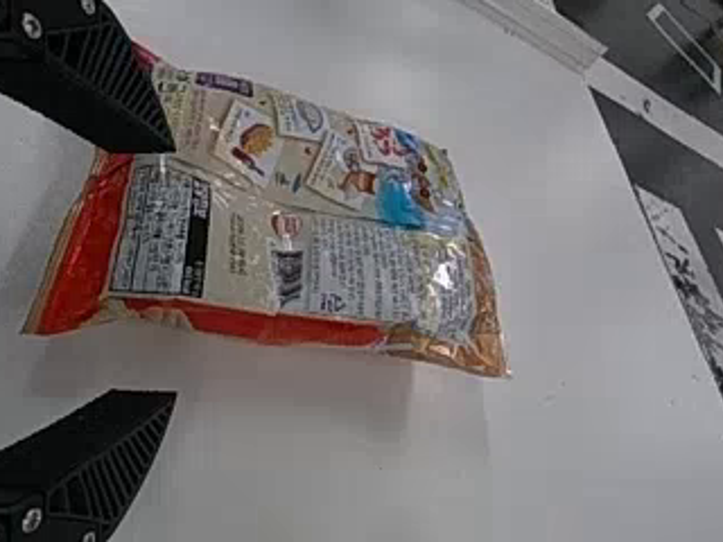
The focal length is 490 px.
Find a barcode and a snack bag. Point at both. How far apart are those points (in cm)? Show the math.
Barcode: at (288, 258), depth ≈ 21.7 cm
Snack bag: at (206, 249), depth ≈ 20.1 cm
Offset across the image ≈ 3.2 cm
Depth offset = 21.7 - 20.1 = 1.6 cm
Distance = √(offset across the image² + depth offset²) = √(3.2² + 1.6²) = 3.6 cm
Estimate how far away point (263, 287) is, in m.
0.206
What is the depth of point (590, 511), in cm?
29.0
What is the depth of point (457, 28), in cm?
55.8
